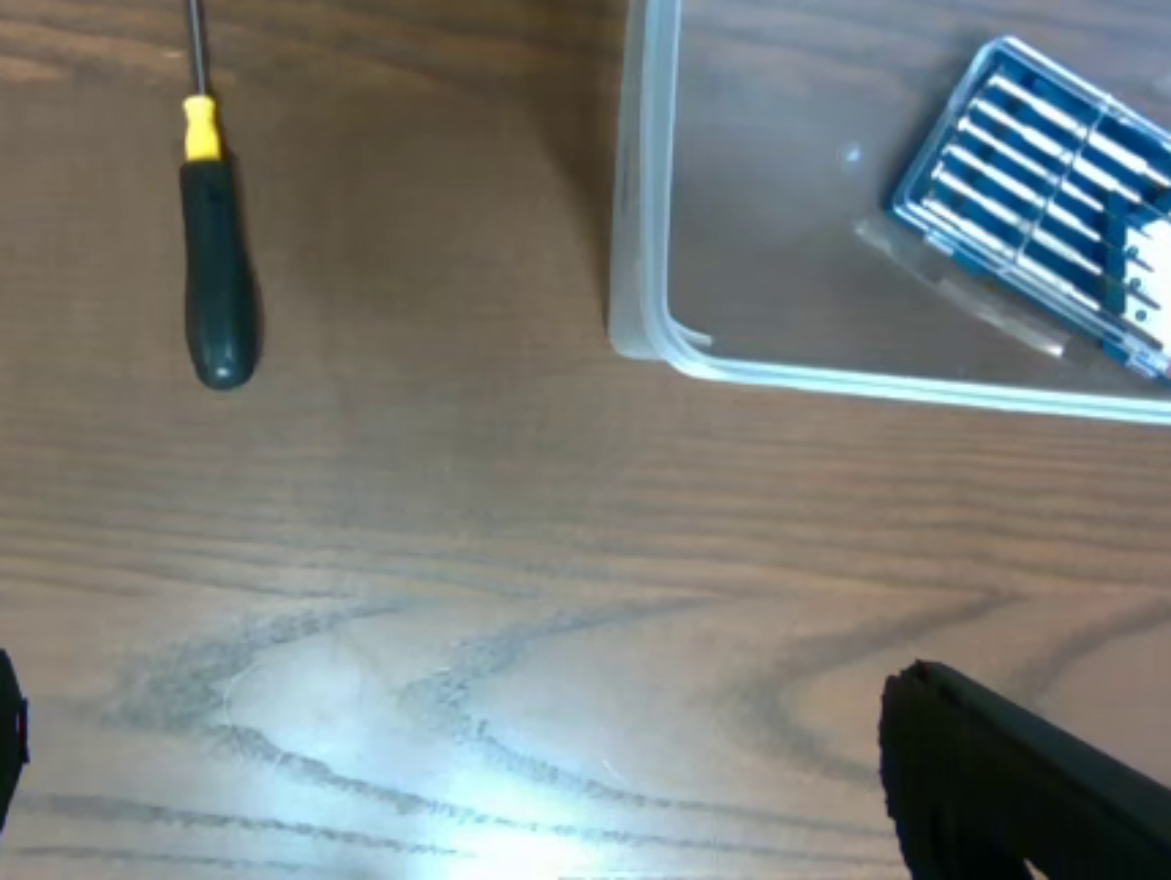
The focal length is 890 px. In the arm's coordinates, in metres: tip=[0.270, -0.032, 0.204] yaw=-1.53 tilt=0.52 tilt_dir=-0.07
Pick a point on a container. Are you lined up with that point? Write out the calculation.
Container: pixel (826, 9)
Spot straight below the gripper: (412, 521)
Offset right in the image: about 0.149 m
Offset up in the image: about 0.189 m
Image right, in the arm's axes = (cos(yaw), sin(yaw)) = (cos(-1.53), sin(-1.53)) = (0.041, -0.999)
Image up, in the arm's axes = (-sin(yaw), cos(yaw)) = (0.999, 0.041)
Move = offset right * image right + offset up * image up = 0.149 * (0.041, -0.999) + 0.189 * (0.999, 0.041) = (0.195, -0.141) m
Target = tip + move = (0.270, -0.032) + (0.195, -0.141) = (0.465, -0.173) m
Length of the move = sqrt(0.195^2 + (-0.141)^2) = 0.241 m
Lined up (within 0.02 m)? 0.241 >= 0.02, so no
